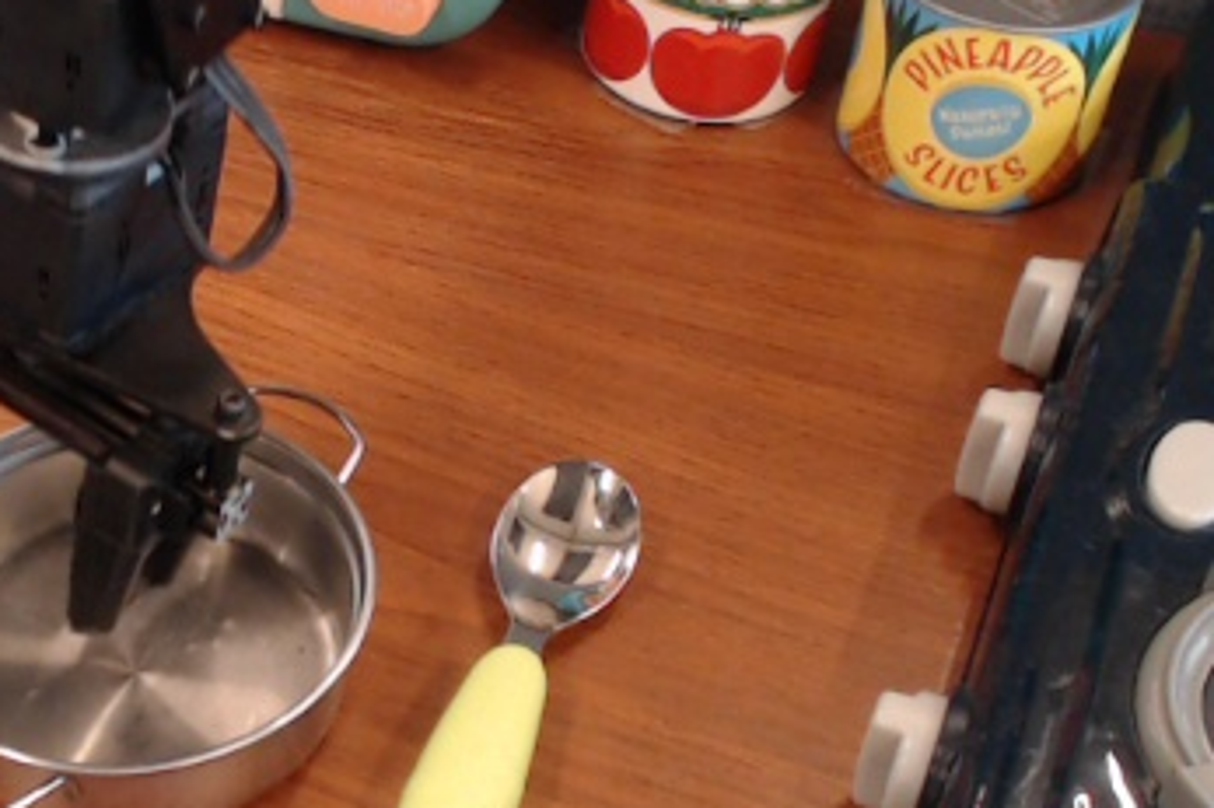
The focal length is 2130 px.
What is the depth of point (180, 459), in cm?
39.6
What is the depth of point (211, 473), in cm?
39.7
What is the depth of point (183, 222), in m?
0.403
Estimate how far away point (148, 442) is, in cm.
40.5
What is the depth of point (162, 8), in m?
0.343
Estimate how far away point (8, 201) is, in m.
0.378
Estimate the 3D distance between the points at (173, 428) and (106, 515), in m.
0.021
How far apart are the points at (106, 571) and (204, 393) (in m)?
0.045
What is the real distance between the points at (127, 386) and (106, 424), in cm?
2.0
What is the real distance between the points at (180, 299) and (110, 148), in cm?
5.1
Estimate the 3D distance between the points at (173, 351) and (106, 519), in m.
0.035
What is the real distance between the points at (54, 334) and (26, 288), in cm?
1.0
